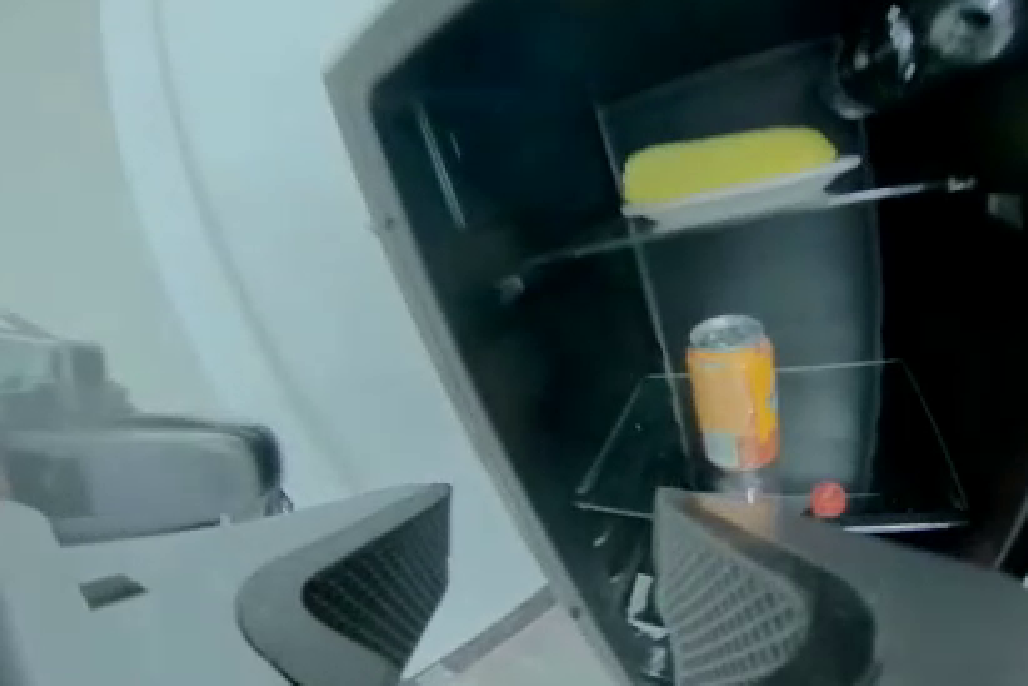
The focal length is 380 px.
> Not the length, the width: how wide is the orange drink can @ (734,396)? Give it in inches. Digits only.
2.6
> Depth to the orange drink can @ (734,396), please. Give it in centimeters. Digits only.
26.4
